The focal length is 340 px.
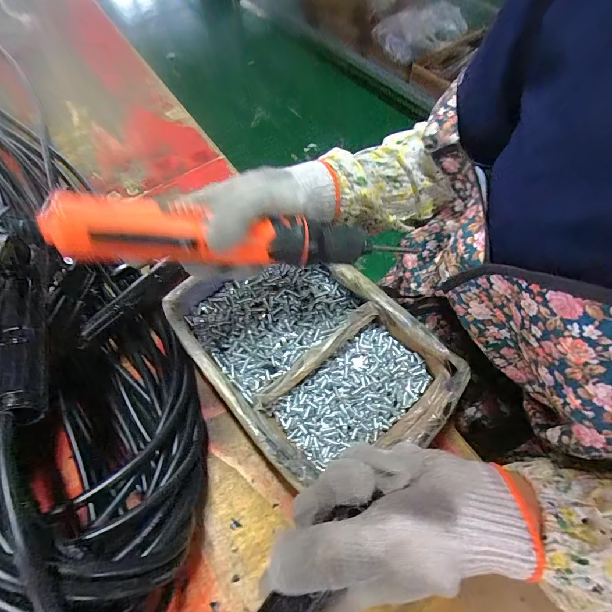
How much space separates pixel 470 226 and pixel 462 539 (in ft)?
0.65

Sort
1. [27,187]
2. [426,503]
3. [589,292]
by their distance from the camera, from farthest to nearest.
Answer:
[27,187] → [426,503] → [589,292]

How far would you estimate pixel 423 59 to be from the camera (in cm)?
159.8

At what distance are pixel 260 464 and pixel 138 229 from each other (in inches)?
8.98

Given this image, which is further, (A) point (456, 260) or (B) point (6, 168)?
(B) point (6, 168)

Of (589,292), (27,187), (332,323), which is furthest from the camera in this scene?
(27,187)

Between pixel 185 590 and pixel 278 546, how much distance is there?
0.16m

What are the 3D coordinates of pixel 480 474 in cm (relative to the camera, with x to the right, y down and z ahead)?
(10.7, 10.4, 20.9)

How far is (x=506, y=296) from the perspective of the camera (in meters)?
0.22

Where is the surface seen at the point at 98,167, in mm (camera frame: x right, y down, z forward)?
(-309, -205, 506)

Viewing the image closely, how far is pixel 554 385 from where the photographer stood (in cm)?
20.0

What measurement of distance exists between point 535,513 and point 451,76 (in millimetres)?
1919

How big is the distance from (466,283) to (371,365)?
0.407 ft

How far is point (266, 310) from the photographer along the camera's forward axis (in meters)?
0.37

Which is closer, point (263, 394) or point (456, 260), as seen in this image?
point (456, 260)

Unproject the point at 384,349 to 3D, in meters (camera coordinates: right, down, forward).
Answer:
(0.077, 0.043, 0.335)

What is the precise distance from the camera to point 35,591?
0.17 m

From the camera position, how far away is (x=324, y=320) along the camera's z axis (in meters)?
0.35

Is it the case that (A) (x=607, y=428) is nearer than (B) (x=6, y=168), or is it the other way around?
(A) (x=607, y=428)

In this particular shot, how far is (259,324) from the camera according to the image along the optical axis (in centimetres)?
35.8

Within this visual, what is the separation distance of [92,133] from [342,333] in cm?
52.4

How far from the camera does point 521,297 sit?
0.655 ft

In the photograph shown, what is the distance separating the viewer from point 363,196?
303 mm
